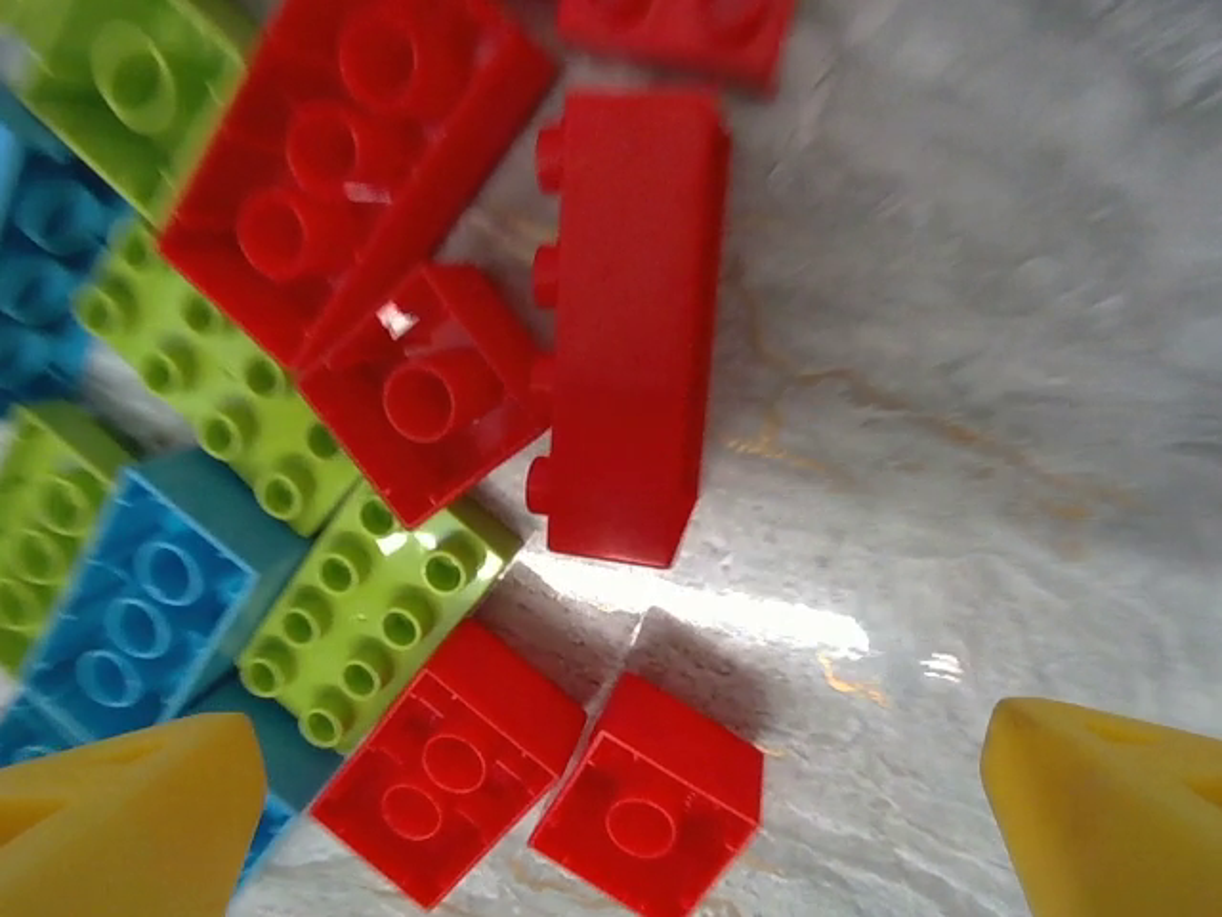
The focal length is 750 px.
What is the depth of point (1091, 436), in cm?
11.9
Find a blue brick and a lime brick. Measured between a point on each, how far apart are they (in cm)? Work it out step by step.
Blue brick: at (184, 568), depth ≈ 14.6 cm
Lime brick: at (193, 358), depth ≈ 14.2 cm
Offset in the image plane ≈ 4.1 cm
Depth offset = 14.6 − 14.2 = 0.4 cm
Total distance = √(offset in the image plane² + depth offset²) = √(4.1² + 0.4²) = 4.1 cm
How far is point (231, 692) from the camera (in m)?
0.159
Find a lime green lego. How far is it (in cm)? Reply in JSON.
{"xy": [379, 591], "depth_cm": 14.7}
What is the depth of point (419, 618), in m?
0.142
